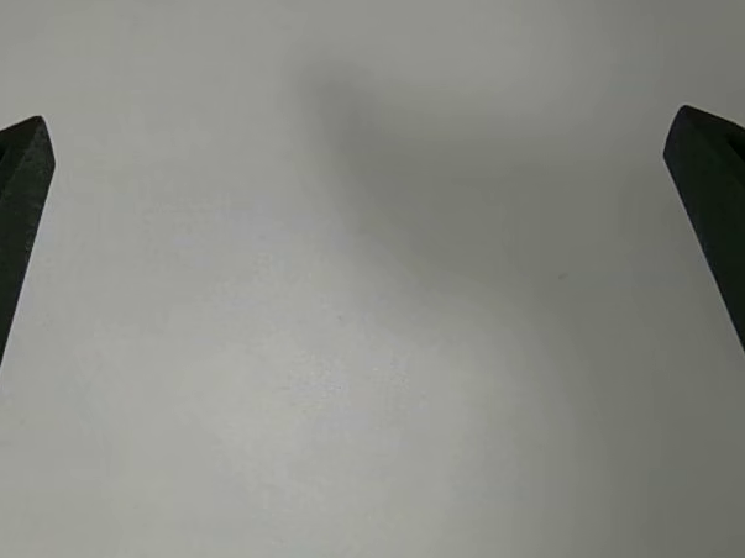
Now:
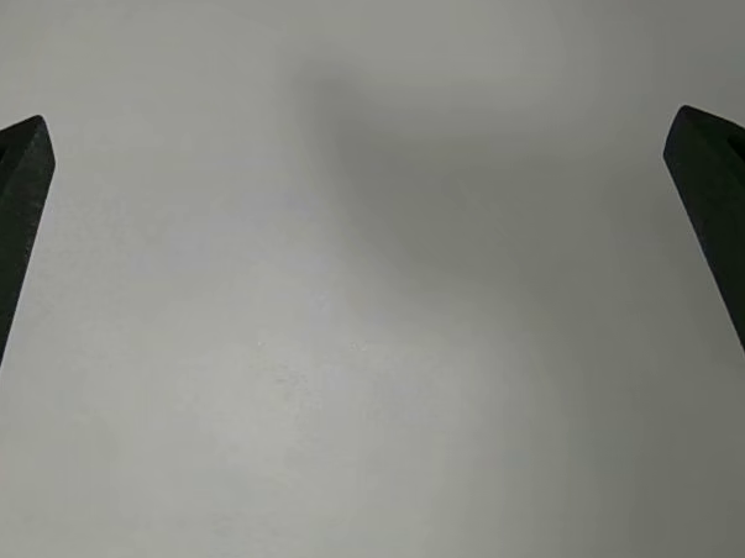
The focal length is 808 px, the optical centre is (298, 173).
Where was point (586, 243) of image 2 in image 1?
[587, 252]
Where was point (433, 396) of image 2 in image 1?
[435, 405]
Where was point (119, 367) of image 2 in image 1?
[125, 375]
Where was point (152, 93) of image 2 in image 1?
[157, 104]
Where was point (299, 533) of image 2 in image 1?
[303, 541]
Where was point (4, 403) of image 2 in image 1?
[11, 411]
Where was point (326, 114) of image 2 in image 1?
[329, 124]
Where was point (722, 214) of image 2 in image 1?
on the gripper
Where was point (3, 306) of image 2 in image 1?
on the gripper
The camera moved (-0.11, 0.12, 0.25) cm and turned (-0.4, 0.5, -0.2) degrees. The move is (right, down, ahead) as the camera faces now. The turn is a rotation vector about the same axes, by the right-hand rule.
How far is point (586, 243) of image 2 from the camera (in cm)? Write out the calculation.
Match in image 1: (587, 252)
Lens distortion: small
With the camera's turn undone = (587, 252) rotated by (0.4, -0.5, 0.2) degrees = (579, 247)
Shift in x = 579 - 586 = -7 px, too small to triangulate
Depth ~ 22.5 cm
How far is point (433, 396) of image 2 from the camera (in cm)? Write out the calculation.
Match in image 1: (435, 405)
Lens distortion: small
With the camera's turn undone = (435, 405) rotated by (0.4, -0.5, 0.2) degrees = (427, 399)
Shift in x = 427 - 433 = -6 px, too small to triangulate
Depth ~ 22.9 cm
